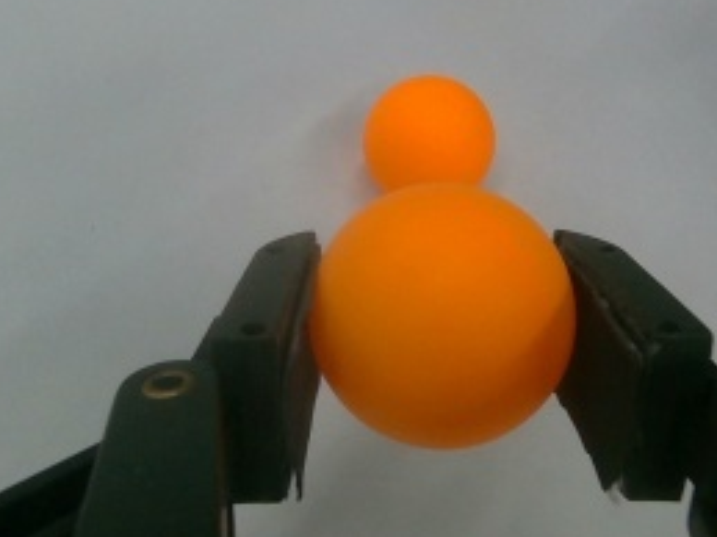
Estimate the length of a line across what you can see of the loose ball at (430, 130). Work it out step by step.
Physical size ≈ 3.9 cm
Endpoints: (362, 137), (495, 125)
Size in the image = √((495 - 362)² + (137 - 125)²) = 134 px
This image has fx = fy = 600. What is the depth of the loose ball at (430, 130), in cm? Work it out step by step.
Distance = focal length × physical size / size in the image = 600 × 3.9 / 134 = 17.5 cm
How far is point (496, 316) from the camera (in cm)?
6.9
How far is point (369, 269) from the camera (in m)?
0.072
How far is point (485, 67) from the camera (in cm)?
23.5
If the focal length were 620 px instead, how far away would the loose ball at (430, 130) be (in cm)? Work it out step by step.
Distance = focal length × physical size / size in the image = 620 × 3.9 / 134 = 18.0 cm
